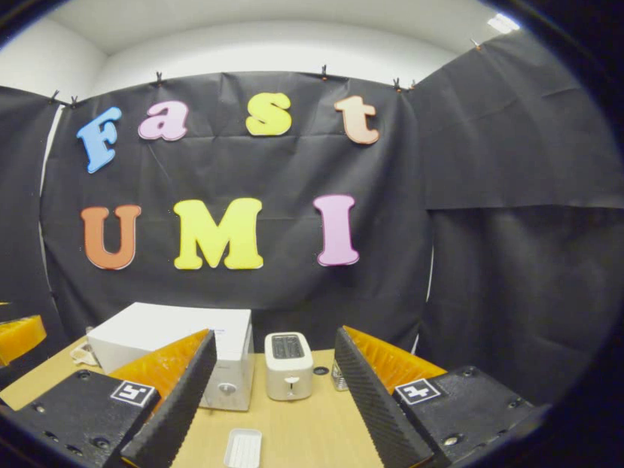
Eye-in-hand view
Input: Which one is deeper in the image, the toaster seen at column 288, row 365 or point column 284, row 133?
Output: Point column 284, row 133
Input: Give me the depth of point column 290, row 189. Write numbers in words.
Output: Thirty-seven inches
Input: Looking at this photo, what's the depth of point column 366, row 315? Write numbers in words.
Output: Thirty-eight inches
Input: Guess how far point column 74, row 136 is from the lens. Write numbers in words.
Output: Twenty-four inches
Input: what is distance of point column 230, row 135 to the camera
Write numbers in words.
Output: Thirty-five inches
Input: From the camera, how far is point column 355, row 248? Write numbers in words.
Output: Thirty-eight inches
